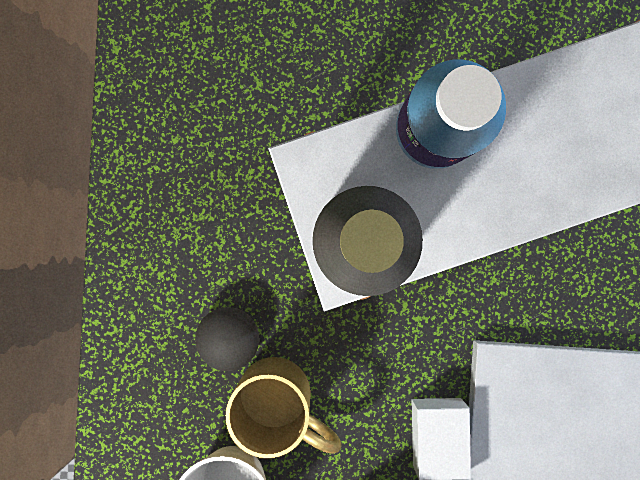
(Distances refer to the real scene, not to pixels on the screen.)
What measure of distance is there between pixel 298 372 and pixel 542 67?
371 millimetres

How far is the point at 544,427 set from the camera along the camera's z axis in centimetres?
84.8

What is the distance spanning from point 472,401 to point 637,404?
0.146m

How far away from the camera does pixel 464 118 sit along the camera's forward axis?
17.96 inches

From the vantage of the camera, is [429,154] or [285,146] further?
[285,146]

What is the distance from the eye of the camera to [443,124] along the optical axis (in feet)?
1.560

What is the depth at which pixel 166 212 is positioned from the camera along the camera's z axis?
0.873m

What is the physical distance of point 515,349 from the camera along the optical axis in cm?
84.8

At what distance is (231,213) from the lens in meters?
0.873

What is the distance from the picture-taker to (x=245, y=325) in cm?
82.8

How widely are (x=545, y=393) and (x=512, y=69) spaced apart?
36.4 cm

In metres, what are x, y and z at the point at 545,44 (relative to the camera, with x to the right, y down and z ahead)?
(0.207, -0.180, 0.873)

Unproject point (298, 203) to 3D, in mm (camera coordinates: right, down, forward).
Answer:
(-13, -23, 589)

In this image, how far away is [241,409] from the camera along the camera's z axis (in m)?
0.852

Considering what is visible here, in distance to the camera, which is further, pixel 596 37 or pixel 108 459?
pixel 108 459

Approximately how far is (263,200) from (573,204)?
1.158 ft

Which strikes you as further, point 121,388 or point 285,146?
point 121,388
